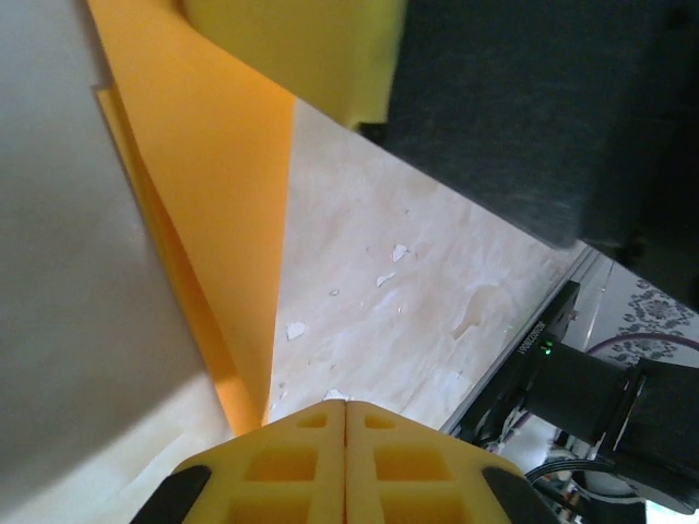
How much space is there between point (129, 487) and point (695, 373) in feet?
1.09

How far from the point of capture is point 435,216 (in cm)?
15.7

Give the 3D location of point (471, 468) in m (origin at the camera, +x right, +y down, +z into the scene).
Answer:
(0.019, 0.031, 0.064)

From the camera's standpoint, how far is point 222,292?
9.4 centimetres

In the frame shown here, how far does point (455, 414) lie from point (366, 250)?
180mm

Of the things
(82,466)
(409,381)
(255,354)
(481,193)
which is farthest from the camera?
(409,381)

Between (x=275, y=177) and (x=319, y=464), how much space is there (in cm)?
5.9

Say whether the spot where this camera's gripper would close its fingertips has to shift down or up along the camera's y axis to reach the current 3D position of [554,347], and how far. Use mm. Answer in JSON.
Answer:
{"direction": "down", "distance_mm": 30}

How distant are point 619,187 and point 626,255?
16 mm

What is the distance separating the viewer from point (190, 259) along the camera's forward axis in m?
0.09

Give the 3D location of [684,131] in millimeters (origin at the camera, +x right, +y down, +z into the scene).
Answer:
(49, -19, 61)

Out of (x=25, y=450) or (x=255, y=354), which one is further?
(x=255, y=354)

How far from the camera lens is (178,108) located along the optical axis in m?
0.07

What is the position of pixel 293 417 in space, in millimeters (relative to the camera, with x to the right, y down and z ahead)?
(-9, 29, 82)

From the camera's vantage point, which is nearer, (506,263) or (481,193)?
(481,193)

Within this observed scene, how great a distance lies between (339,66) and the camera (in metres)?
0.05

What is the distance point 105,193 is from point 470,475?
0.07m

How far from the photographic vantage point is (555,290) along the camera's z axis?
0.36 meters

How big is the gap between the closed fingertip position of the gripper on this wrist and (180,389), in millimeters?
38

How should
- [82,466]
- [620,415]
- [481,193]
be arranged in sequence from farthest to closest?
[620,415], [82,466], [481,193]

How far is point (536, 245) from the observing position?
27.0 cm

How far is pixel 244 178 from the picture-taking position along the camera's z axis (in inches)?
3.47

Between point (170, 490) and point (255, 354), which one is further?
point (255, 354)

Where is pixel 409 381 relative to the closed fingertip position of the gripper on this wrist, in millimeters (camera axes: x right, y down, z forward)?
(29, 18, 98)

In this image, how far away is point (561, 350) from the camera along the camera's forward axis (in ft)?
1.09

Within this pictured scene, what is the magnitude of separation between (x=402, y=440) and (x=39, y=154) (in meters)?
0.07

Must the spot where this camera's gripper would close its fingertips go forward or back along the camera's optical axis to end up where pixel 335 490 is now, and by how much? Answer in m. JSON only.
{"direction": "back", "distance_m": 0.034}
